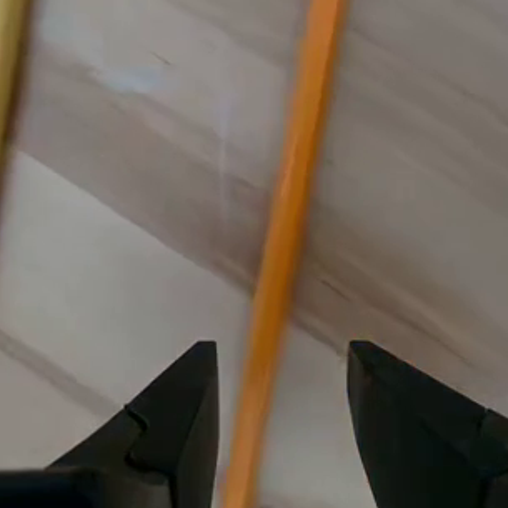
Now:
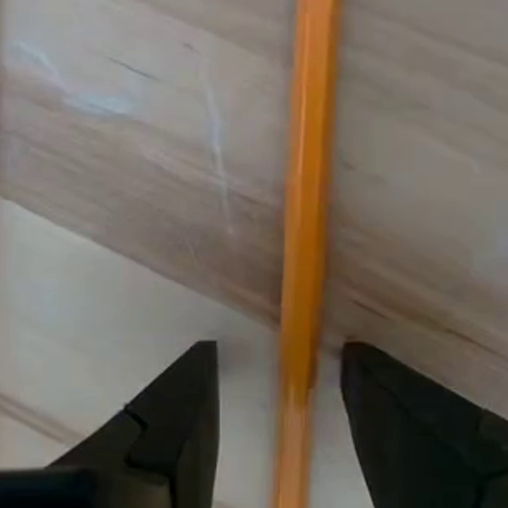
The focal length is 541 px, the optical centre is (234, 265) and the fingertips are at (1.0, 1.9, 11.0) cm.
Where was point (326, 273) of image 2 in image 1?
[301, 255]
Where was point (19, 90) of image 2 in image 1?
[55, 62]
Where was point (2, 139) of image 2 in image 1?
[34, 102]
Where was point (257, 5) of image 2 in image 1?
[267, 17]
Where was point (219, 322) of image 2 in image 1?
[202, 286]
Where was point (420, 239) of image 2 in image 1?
[383, 235]
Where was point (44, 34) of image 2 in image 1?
[82, 16]
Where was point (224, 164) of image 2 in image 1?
[225, 149]
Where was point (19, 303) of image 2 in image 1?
[27, 250]
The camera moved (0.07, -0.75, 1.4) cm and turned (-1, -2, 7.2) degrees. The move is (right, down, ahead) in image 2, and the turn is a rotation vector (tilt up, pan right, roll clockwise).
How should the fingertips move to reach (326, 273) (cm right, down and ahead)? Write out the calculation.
In image 1: (301, 255)
Lens distortion: small
With the camera's turn undone = (301, 255) rotated by (1, 2, -7.2) degrees = (318, 236)
Disparity in y = 236 − 273 = -37 px
Pixels from centre = 236 − 265 = -29 px
Depth = (focal length × move down − pixels from centre × move ahead) / disparity = (541 × (-0.75) − (-29) × 1.4) / (-37) = (-405.75 − (-40.6)) / (-37) = -365.15 / (-37) = 9.9 cm
Right of the camera = (x − centre x) × depth / focal length = (326 − 234) × 9.9 / 541 = 1.7 cm
Down from the camera = (y − centre y) × depth / focal length = (273 − 265) × 9.9 / 541 = 0.1 cm
Offset = (right, down, depth) − fingertips = (1.7, 0.1, 9.9) − (1.0, 1.9, 11.0) = (0.7, -1.8, -1.1) cm
Would the fingertips close on that exact spot? no
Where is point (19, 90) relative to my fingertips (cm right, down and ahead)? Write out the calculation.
In image 1: (55, 62)
Lens distortion: small
With the camera's turn undone = (55, 62) rotated by (1, 2, -7.2) degrees = (50, 76)
Disparity in x = 50 − 19 = 31 px
Pixels from centre = 50 − 234 = -184 px
Depth = (focal length × move right − pixels from centre × move ahead) / disparity = (541 × 0.07 − (-184) × 1.4) / 31 = (37.87 − (-257.6)) / 31 = 295.47 / 31 = 9.5 cm
Right of the camera = (x − centre x) × depth / focal length = (19 − 234) × 9.5 / 541 = -3.8 cm
Down from the camera = (y − centre y) × depth / focal length = (90 − 265) × 9.5 / 541 = -3.1 cm
Offset = (right, down, depth) − fingertips = (-3.8, -3.1, 9.5) − (1.0, 1.9, 11.0) = (-4.8, -5.0, -1.5) cm
Would the fingertips close on that exact spot? no
